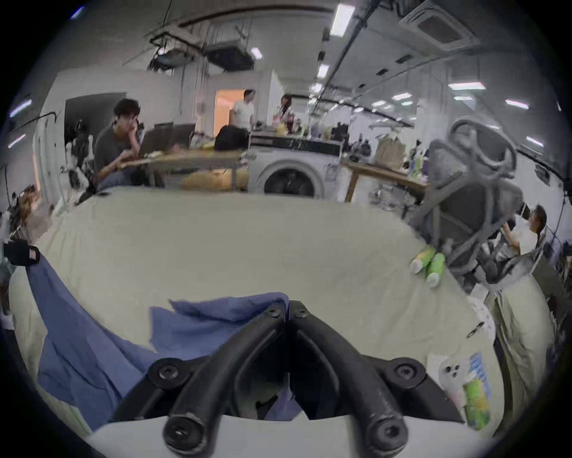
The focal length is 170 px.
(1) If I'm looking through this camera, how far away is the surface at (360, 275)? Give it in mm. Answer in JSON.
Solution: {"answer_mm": 389}
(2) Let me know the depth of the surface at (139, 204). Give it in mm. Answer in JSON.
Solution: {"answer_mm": 607}
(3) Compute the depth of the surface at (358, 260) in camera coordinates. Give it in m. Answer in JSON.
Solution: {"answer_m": 0.438}
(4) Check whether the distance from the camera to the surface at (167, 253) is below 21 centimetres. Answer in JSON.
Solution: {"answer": false}
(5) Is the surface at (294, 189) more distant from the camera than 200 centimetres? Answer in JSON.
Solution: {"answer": false}
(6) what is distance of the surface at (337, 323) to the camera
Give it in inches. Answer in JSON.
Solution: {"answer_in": 10.8}
